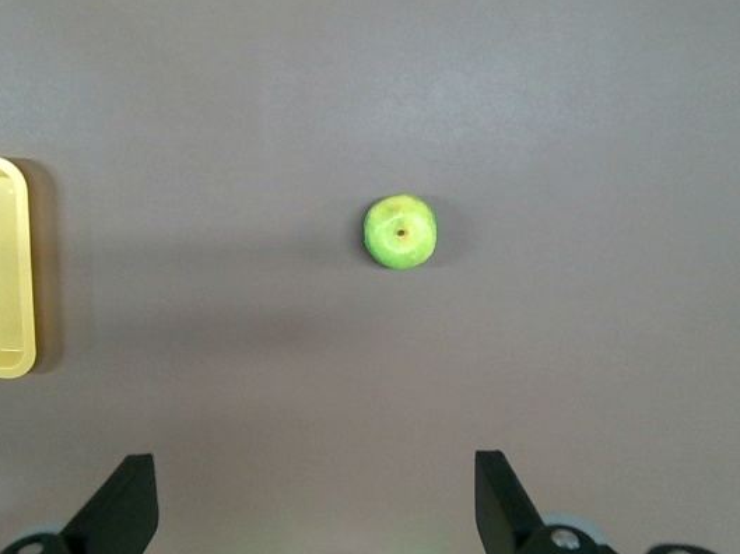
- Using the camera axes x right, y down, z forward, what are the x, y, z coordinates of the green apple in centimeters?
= (4.9, -4.2, 56.4)
